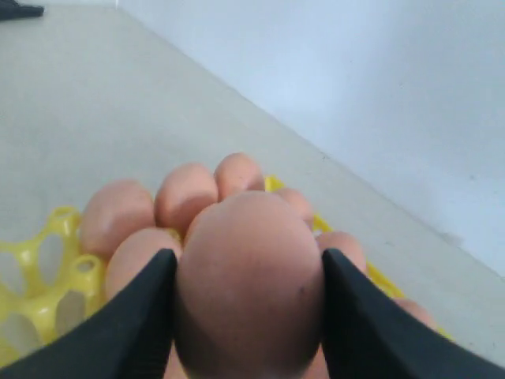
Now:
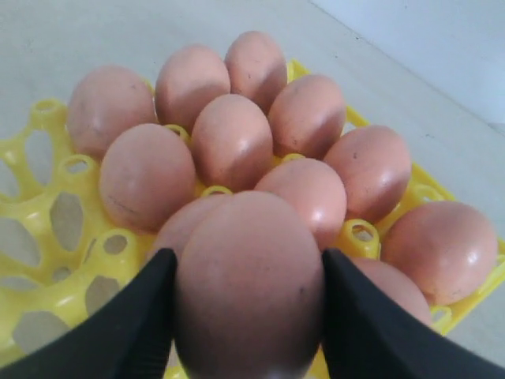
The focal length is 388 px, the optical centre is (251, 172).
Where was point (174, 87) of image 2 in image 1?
[171, 198]
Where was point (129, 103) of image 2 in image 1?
[134, 212]
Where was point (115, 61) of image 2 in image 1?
[117, 175]
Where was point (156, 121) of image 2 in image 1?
[155, 227]
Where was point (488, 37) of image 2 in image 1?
[430, 160]
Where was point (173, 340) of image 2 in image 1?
on the gripper
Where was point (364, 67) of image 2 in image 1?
[331, 182]
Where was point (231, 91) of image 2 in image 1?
[219, 202]
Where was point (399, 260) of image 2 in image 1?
hidden
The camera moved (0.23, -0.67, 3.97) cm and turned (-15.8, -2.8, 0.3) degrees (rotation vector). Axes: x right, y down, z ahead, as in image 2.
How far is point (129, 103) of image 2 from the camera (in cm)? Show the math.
In image 1: (134, 212)
Lens distortion: small
Corrected for the turn = (134, 212) rotated by (15.8, 2.8, -0.3) degrees = (153, 105)
Shift in x = 153 - 129 = 24 px
Pixels from centre = 153 - 251 = -98 px
Depth = (focal length × move right - pixels from centre × move ahead) / shift = (388 × 0.23 - (-98) × 3.97) / 24 = (89.24 - (-389.06)) / 24 = 478.3 / 24 = 19.9 cm
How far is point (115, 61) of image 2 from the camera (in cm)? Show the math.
In image 1: (117, 175)
Lens distortion: small
Corrected for the turn = (117, 175) rotated by (15.8, 2.8, -0.3) degrees = (133, 67)
Shift in x = 133 - 115 = 18 px
Pixels from centre = 133 - 251 = -118 px
Depth = (focal length × move right - pixels from centre × move ahead) / shift = (388 × 0.23 - (-118) × 3.97) / 18 = (89.24 - (-468.46)) / 18 = 557.7 / 18 = 31.0 cm
